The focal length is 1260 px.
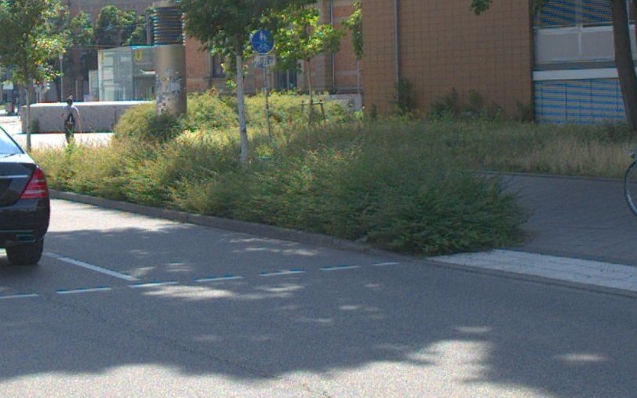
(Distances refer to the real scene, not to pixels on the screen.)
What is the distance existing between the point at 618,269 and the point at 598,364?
163 inches

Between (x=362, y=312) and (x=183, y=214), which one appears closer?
(x=362, y=312)

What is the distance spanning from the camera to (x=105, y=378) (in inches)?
288

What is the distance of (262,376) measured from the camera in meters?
7.41

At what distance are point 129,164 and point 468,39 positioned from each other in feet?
65.3

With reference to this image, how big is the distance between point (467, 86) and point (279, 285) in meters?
28.4

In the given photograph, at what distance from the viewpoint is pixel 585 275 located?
11.5 m

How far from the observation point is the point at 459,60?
39.0m

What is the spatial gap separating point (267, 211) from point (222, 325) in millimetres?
7068

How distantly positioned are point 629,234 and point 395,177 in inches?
103

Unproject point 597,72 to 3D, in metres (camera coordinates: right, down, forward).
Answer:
(7.80, -3.42, 36.10)

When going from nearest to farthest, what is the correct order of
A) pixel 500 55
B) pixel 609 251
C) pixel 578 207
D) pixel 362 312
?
pixel 362 312 < pixel 609 251 < pixel 578 207 < pixel 500 55

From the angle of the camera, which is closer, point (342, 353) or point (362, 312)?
point (342, 353)

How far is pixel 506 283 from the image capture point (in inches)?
442

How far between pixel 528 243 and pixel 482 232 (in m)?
0.51

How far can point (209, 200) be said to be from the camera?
17778mm

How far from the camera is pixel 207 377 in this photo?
7364 millimetres

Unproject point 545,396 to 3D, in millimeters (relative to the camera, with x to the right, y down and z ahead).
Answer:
(1204, 1005, 6977)

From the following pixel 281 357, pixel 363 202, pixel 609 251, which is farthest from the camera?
pixel 363 202

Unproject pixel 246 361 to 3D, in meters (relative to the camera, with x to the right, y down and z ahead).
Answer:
(-0.45, 0.95, 7.82)

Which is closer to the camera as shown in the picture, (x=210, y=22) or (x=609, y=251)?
(x=609, y=251)

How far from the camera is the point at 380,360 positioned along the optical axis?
7.94 meters

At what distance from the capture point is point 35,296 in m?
10.6
